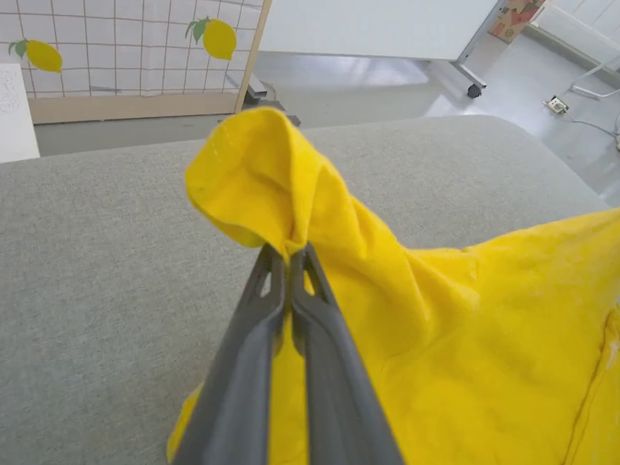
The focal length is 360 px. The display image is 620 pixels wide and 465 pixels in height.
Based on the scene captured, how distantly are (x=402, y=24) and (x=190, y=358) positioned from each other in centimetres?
139.2

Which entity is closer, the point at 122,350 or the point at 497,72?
the point at 122,350

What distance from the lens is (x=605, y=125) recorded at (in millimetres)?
2182

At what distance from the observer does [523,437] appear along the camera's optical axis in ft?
0.80

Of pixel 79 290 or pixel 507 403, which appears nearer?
pixel 79 290

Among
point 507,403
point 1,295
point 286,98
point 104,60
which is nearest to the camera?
point 1,295

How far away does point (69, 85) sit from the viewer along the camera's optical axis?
0.63 m

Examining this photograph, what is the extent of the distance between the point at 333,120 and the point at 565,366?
97.5cm

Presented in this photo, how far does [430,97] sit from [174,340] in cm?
156.0

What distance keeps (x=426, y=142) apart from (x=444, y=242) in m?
0.18

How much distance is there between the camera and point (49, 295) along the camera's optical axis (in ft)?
0.61

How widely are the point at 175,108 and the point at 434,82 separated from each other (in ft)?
4.09

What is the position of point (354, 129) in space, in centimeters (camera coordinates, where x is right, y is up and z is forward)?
(5.3, 12.6, 43.2)

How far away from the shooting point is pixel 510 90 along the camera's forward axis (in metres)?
1.95

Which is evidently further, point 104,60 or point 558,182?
point 104,60

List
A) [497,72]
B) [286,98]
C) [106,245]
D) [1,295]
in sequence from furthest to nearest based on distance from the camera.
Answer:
[497,72] > [286,98] > [106,245] > [1,295]

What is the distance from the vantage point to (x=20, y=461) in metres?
0.14

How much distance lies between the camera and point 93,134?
72.1 centimetres

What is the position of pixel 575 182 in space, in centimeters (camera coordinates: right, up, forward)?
(42.9, 8.2, 60.2)

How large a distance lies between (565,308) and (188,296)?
30.3 cm

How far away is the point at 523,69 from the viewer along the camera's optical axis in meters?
2.26

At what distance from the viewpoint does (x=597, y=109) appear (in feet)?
7.62

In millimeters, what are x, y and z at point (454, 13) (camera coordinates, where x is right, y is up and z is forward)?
(544, 828, 1351)
